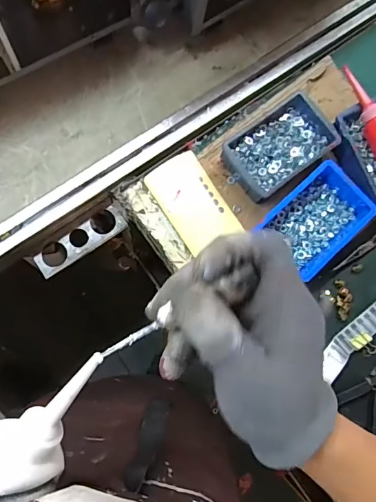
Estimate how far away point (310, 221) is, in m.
0.538
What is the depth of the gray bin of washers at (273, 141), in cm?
57.7
